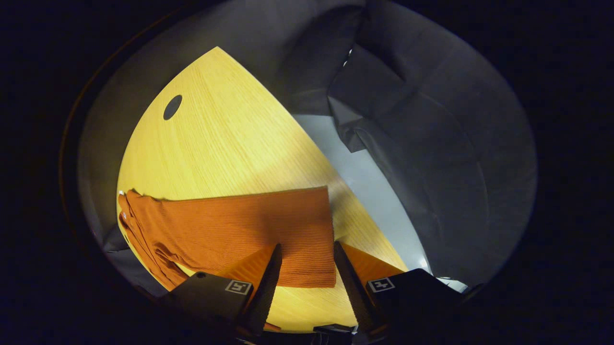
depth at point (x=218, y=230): 127 millimetres
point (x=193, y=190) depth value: 130 millimetres
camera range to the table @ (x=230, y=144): 123 millimetres
